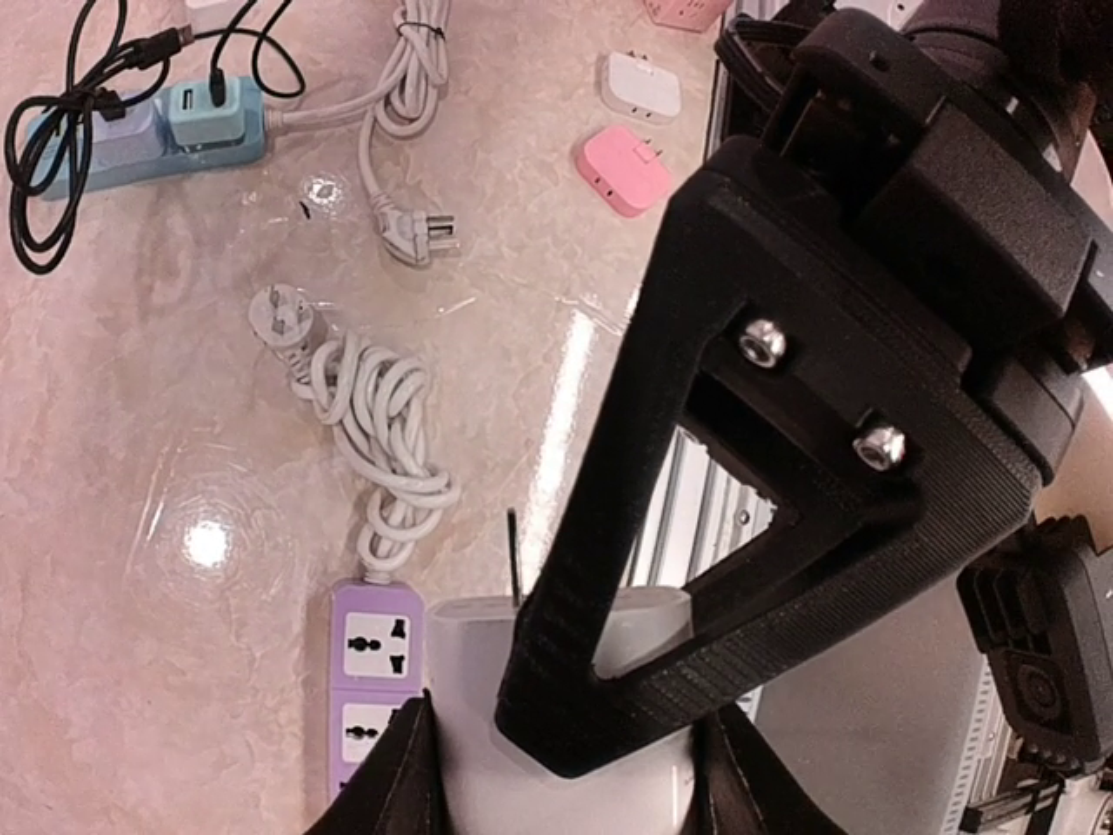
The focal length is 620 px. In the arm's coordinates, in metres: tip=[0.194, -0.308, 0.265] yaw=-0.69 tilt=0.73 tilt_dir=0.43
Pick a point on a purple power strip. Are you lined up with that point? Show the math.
Purple power strip: pixel (376, 670)
Spot straight below the gripper: (566, 722)
Gap right in the picture ≈ -0.016 m
Gap up in the picture ≈ -0.040 m (measured parallel to the ground, though from here the point appears above the landing spot)
Picture right, in the arm's axes = (cos(yaw), sin(yaw)) = (cos(-0.69), sin(-0.69)) = (0.771, -0.637)
Picture up, in the arm's axes = (-sin(yaw), cos(yaw)) = (0.637, 0.771)
Move = gap right × picture right + gap up × picture up = -0.016 × (0.771, -0.637) + (-0.040) × (0.637, 0.771) = (-0.038, -0.021) m
Target = tip + move = (0.194, -0.308) + (-0.038, -0.021) = (0.156, -0.329) m
Length of the move = √((-0.038)² + (-0.021)²) = 0.043 m
Lined up (within 0.02 m)? 0.043 ≥ 0.02, so no
